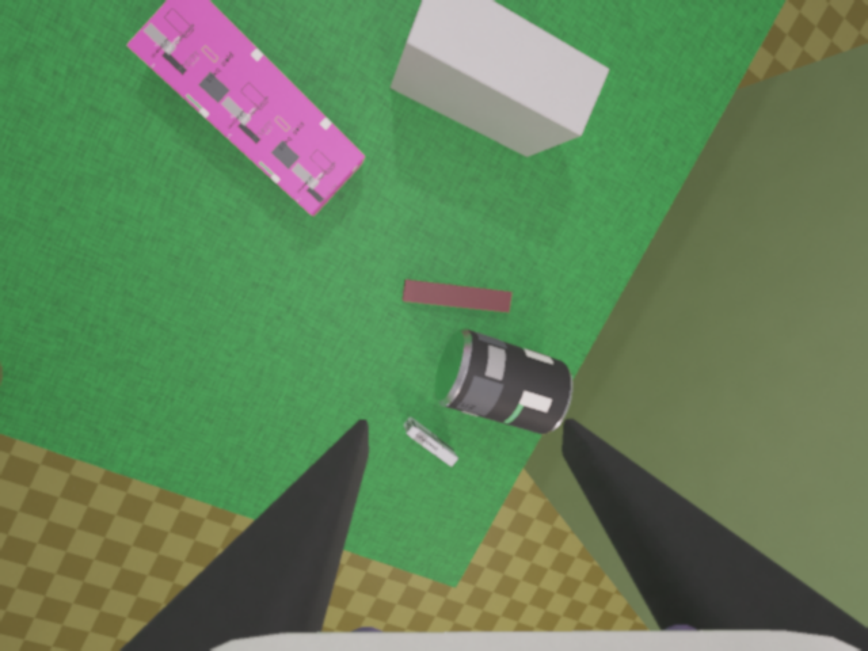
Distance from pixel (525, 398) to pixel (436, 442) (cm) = 10.3
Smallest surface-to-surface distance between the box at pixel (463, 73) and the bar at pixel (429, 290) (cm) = 12.8
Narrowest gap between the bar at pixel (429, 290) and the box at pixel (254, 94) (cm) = 9.7
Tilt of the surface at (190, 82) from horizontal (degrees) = 0
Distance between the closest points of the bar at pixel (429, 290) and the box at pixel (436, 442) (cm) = 11.6
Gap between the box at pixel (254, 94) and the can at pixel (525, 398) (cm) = 16.2
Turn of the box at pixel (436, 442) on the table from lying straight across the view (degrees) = 41
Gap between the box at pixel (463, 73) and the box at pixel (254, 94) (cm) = 6.3
